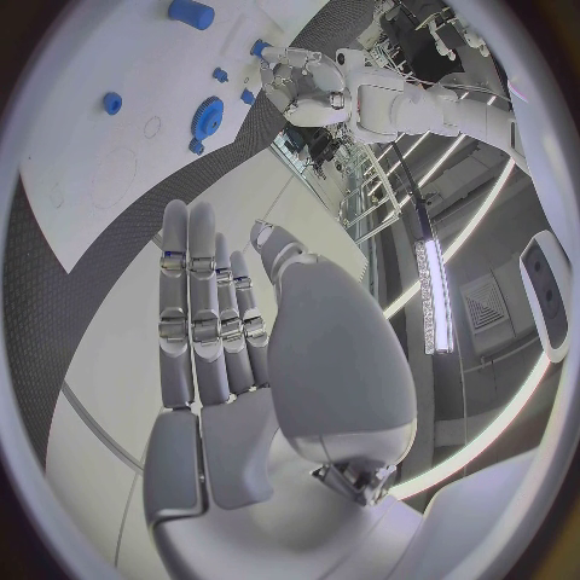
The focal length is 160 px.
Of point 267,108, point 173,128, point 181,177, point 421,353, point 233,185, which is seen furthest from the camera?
point 421,353

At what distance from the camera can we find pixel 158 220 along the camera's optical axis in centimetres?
28.7

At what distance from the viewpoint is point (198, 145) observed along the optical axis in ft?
0.68

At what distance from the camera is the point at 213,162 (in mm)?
345

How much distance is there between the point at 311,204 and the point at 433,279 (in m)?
1.02

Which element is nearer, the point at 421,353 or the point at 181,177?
the point at 181,177

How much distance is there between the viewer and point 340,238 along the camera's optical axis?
1.33m

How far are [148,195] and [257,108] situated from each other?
12.00 inches

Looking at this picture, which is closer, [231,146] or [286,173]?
[231,146]

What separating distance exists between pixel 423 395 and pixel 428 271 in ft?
6.48

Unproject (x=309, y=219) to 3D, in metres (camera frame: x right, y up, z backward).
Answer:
(0.198, 0.465, -1.279)

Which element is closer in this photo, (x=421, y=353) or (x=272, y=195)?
(x=272, y=195)

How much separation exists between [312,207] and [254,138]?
0.90m

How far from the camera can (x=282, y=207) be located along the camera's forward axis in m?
1.25

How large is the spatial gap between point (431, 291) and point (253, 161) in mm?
1350

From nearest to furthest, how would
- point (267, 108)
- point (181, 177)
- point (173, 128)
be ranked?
point (173, 128) → point (181, 177) → point (267, 108)

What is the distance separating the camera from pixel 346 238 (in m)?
1.33

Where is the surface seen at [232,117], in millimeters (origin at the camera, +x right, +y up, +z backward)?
(-109, 286, -256)

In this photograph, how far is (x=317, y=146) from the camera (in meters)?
1.62

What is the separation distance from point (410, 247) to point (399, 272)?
1.326 feet

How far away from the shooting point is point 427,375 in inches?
61.61

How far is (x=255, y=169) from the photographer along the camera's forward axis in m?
1.18

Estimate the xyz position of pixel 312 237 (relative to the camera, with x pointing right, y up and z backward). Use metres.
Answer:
(0.216, 0.344, -1.288)
